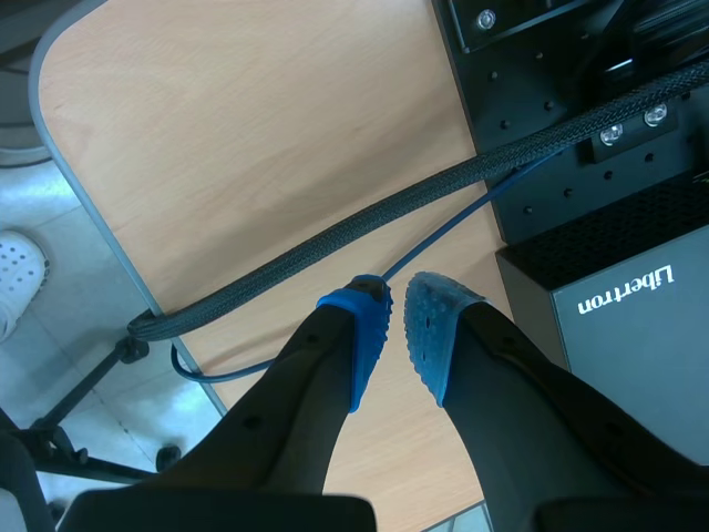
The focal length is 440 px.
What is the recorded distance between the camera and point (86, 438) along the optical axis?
1099 millimetres

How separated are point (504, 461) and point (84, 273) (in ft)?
3.552

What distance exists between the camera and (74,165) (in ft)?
0.864

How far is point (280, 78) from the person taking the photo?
26.2 cm

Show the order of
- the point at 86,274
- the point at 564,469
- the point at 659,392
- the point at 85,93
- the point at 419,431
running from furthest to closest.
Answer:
the point at 86,274 > the point at 419,431 > the point at 659,392 > the point at 85,93 > the point at 564,469

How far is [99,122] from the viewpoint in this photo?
0.257m

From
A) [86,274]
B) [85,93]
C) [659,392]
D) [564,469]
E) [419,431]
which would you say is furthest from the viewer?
[86,274]

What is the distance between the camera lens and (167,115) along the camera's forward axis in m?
0.261

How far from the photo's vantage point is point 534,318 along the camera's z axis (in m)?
0.293

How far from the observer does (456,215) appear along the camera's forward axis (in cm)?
30.6

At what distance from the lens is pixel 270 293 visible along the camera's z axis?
1.016 ft

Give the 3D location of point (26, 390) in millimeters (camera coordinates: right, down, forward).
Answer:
(-799, 280, 1036)

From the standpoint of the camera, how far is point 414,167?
292 mm

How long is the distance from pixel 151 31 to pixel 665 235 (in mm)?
323

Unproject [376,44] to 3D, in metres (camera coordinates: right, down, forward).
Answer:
(0.011, -0.140, 0.263)

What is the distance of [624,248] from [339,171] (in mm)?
183

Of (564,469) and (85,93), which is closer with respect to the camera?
(564,469)

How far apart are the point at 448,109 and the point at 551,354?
17.5 centimetres

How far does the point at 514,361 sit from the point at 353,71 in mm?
235

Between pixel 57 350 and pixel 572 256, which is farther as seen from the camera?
pixel 57 350

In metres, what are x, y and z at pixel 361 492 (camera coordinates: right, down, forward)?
(0.003, 0.194, 0.385)

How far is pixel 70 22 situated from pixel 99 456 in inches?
46.85

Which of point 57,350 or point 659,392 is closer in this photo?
point 659,392
